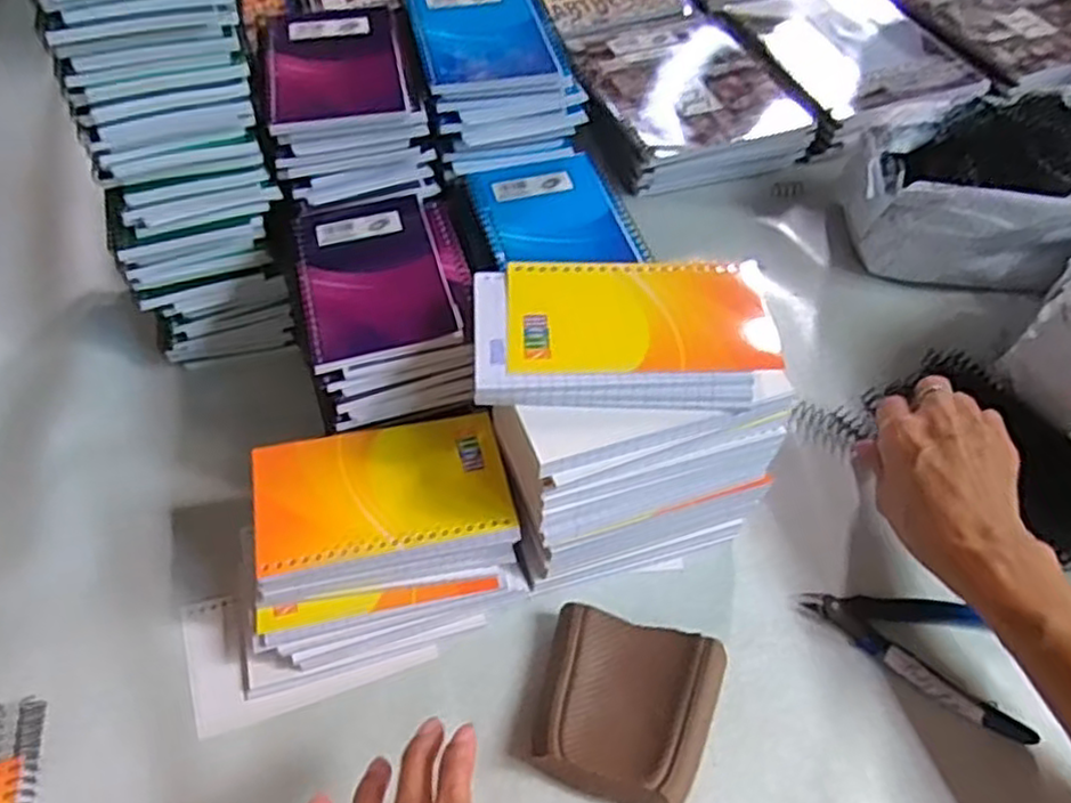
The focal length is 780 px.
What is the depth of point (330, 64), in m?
0.477
